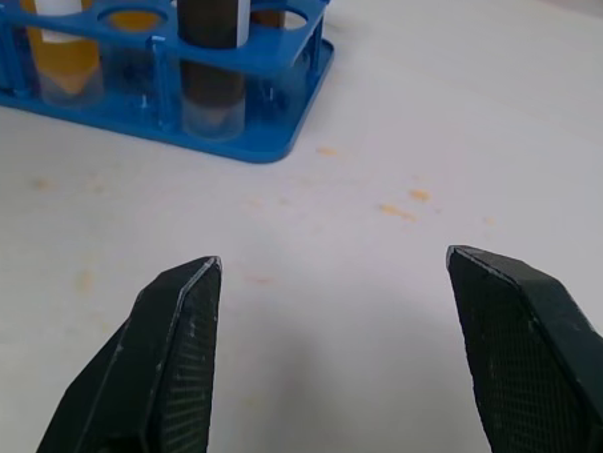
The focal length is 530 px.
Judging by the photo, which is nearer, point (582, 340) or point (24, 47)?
point (582, 340)

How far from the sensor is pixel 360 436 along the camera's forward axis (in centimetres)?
13.0

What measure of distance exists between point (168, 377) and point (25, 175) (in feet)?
0.583

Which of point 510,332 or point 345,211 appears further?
point 345,211

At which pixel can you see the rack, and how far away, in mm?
(266, 137), 237 mm

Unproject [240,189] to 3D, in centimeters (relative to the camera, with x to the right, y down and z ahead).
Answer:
(-2.5, -1.5, 21.4)

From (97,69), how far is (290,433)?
0.186 metres

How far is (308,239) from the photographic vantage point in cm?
19.4

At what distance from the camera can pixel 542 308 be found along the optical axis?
7.1cm

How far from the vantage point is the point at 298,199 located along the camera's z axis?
21.2cm

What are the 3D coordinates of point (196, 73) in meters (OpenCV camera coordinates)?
(-0.042, -0.061, 0.212)

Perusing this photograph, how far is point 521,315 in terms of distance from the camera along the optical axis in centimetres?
7.2

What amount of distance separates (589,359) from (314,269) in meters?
0.120

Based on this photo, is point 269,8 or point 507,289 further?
point 269,8

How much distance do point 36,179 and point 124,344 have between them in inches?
6.55

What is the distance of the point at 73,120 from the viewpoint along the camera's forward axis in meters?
0.237

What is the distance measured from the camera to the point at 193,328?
7.7 centimetres

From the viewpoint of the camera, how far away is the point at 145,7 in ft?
0.752
